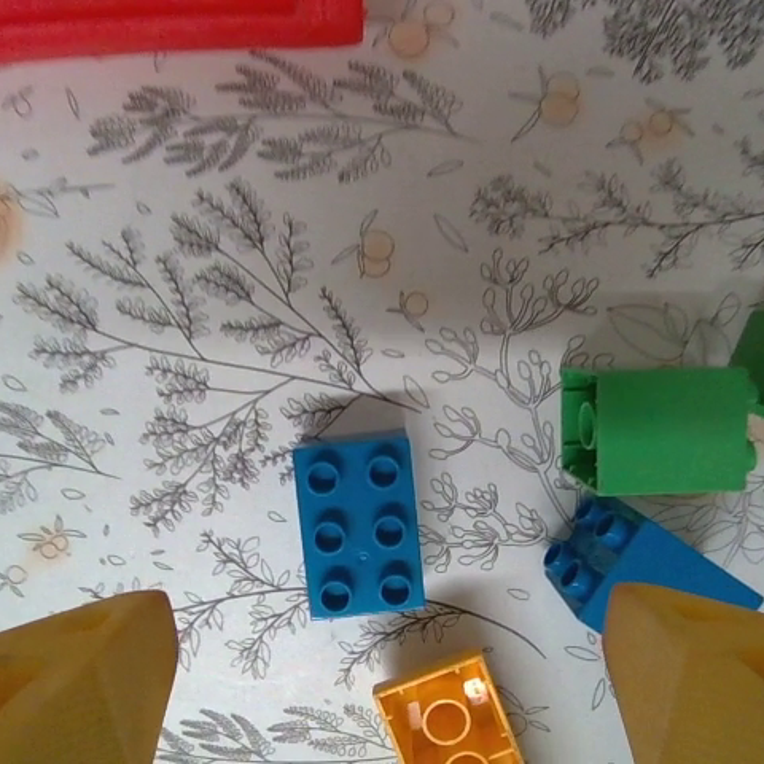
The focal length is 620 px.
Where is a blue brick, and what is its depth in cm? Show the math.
Position in the image: (355, 481)
Opposite edges: (349, 438), (369, 612)
Size in the image = sqrt((369 - 349)**2 + (612 - 438)**2) = 175 px
True size ~ 4.8 cm
Distance from the camera = focal length * true size / size in the image = 620 * 4.8 / 175 = 17.0 cm
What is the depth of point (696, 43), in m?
0.180
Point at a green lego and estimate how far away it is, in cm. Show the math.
Position in the image: (650, 430)
Opposite edges: (562, 432), (745, 432)
Size in the image = 745 - 562 = 183 px
True size ~ 4.8 cm
Distance from the camera = focal length * true size / size in the image = 620 * 4.8 / 183 = 16.3 cm
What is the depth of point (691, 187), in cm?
18.2
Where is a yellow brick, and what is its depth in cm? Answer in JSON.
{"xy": [444, 715], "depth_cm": 17.1}
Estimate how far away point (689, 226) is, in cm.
18.3
